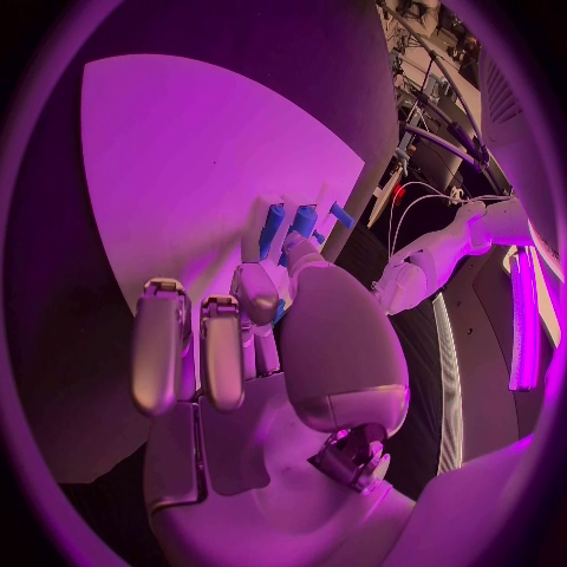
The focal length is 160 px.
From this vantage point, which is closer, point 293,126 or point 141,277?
point 141,277

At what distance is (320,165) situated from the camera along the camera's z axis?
16.1 cm

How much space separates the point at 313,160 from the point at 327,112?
0.043 meters

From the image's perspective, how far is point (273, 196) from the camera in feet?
0.435

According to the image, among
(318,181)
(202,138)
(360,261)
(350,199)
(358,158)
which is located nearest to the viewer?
(202,138)

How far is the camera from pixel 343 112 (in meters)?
0.131

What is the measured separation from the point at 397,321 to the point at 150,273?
1914 mm

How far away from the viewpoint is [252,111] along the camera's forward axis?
7.4 cm

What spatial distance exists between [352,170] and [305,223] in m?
0.178

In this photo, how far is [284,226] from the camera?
15.4cm

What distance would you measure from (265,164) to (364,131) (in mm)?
215

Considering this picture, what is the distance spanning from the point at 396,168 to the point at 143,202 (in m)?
1.742

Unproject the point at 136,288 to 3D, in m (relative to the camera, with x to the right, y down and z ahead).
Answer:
(-0.094, 0.003, 0.080)

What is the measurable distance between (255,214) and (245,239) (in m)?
0.022

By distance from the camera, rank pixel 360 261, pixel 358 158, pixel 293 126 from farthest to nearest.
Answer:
pixel 360 261, pixel 358 158, pixel 293 126

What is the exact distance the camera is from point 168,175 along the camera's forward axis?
6.3 cm

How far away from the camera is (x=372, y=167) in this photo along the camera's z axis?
0.344 metres

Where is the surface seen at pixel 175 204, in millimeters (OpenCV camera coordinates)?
(-59, -36, 75)

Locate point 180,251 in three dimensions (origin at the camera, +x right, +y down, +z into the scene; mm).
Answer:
(-67, -17, 95)

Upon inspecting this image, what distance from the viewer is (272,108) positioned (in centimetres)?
8.0

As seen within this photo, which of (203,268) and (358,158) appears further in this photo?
(358,158)

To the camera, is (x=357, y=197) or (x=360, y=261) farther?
(x=360, y=261)

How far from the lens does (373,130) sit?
0.216 m
